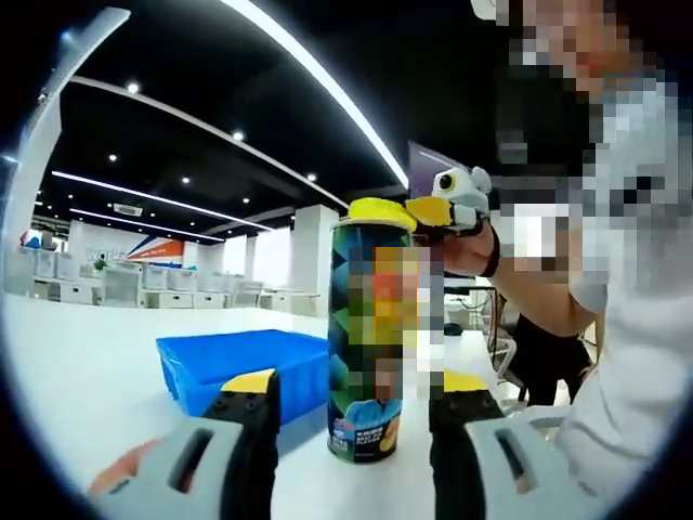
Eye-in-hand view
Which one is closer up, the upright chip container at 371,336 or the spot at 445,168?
The upright chip container at 371,336
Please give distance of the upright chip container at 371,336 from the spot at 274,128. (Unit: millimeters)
3225 millimeters
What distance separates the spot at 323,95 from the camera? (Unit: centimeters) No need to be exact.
203 centimeters
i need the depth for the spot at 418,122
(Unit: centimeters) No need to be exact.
233 centimeters
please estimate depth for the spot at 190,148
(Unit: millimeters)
2553 millimeters
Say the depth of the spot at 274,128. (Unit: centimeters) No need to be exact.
254 centimeters
